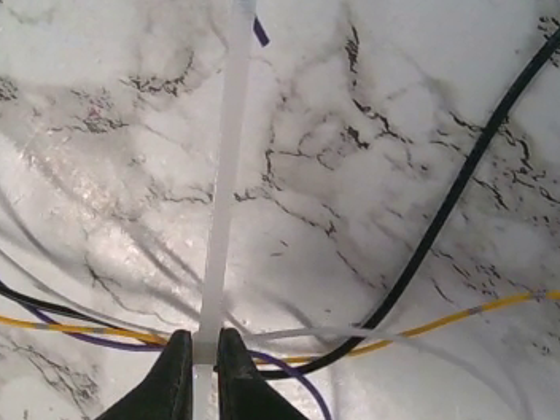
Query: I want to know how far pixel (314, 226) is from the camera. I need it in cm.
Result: ~17 cm
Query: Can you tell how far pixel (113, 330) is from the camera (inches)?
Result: ~7 in
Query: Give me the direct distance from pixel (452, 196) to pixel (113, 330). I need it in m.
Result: ~0.10 m
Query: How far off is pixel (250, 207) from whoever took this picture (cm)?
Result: ~17 cm
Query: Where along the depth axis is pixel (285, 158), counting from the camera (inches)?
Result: ~6 in
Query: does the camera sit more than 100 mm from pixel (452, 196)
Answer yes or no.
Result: yes
